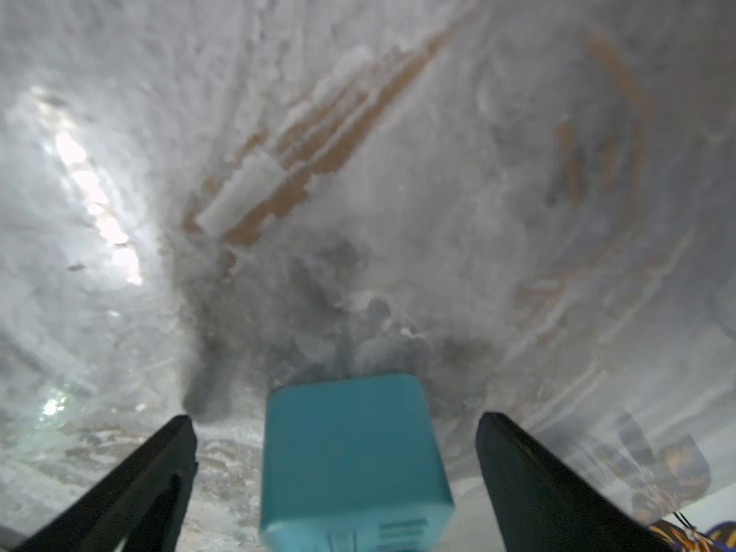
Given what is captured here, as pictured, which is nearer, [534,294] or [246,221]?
[246,221]

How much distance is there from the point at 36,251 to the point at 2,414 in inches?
2.61

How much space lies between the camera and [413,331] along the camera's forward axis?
0.088m

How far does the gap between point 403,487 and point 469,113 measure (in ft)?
0.253

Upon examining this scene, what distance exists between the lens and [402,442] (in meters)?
0.083

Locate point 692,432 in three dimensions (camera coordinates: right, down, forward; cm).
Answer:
(15.2, 6.9, 16.5)

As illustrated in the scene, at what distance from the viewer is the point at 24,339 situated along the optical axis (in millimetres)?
67

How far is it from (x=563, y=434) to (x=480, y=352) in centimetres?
8.3

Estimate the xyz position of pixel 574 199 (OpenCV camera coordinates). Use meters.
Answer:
(0.044, -0.015, 0.070)

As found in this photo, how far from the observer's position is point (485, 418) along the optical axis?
100mm

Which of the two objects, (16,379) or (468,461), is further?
(468,461)

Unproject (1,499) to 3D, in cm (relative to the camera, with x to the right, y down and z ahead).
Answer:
(-14.8, 8.4, 11.5)

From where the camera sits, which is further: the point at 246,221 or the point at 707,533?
the point at 707,533

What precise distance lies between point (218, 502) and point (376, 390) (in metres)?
0.118

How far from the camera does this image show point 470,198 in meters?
0.065

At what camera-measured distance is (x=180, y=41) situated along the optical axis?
4.1cm

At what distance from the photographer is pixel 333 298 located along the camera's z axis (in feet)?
0.249

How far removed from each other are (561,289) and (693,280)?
0.125 ft

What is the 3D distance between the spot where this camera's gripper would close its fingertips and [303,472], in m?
0.022

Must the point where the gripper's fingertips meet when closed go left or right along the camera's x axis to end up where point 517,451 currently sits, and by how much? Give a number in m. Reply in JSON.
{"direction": "right", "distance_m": 0.046}

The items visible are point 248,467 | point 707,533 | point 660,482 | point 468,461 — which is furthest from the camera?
point 707,533

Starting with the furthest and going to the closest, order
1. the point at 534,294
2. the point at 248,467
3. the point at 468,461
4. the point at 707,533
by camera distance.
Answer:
the point at 707,533 → the point at 468,461 → the point at 248,467 → the point at 534,294

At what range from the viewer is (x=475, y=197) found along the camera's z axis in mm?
65

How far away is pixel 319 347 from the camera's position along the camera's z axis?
0.086 m

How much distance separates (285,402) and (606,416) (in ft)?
0.443

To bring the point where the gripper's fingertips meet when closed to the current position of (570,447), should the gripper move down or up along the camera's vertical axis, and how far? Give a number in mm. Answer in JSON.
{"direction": "down", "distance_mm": 29}

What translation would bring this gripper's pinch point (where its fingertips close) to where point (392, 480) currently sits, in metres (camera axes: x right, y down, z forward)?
(0.014, 0.000, -0.020)
